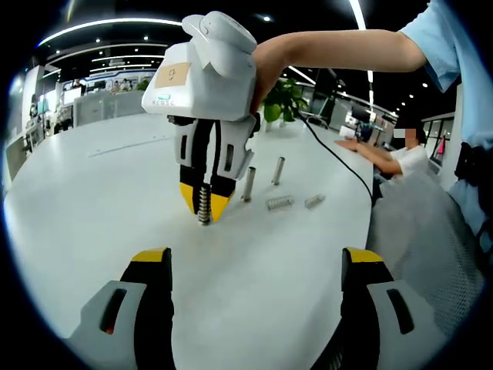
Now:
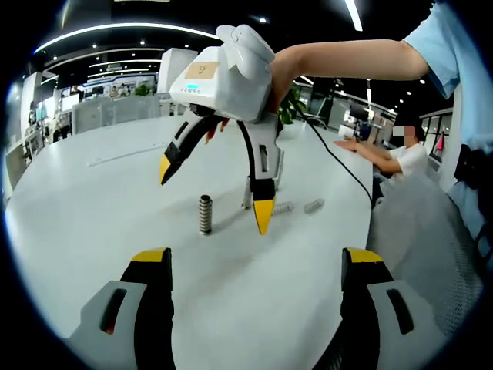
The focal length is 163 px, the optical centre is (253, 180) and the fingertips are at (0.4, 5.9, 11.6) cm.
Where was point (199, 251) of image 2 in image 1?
[198, 244]
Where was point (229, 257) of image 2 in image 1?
[229, 251]
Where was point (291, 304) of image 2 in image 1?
[290, 300]
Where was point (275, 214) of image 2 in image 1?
[275, 208]
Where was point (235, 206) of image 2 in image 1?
[235, 198]
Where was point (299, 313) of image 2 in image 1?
[298, 310]
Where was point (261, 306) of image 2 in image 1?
[260, 303]
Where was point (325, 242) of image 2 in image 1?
[325, 238]
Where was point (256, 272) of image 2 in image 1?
[256, 268]
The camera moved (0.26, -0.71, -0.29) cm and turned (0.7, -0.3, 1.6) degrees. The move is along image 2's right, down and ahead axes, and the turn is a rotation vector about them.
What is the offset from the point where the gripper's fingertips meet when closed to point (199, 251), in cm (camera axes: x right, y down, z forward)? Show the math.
Same point in image 1: (198, 244)
Lens distortion: too large to triangulate
Depth by eye ≈ 17.7 cm
Right of the camera ≈ -6.6 cm
Down from the camera ≈ 8.7 cm
From the fingertips = (right, down, depth) - fingertips = (-6.6, 8.7, 17.7) - (0.4, 5.9, 11.6) = (-7.0, 2.8, 6.1) cm
Between the fingers? no
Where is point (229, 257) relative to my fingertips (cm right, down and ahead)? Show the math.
Same point in image 1: (229, 251)
Lens distortion: small
Corrected for the turn = (229, 251) rotated by (-0.7, 0.3, -1.6) degrees = (232, 254)
Shift in x = 232 - 229 = 3 px, too small to triangulate
Depth by eye ≈ 17.9 cm
Right of the camera ≈ -2.8 cm
Down from the camera ≈ 9.2 cm
From the fingertips = (right, down, depth) - fingertips = (-2.8, 9.2, 17.9) - (0.4, 5.9, 11.6) = (-3.2, 3.3, 6.3) cm
Between the fingers? no
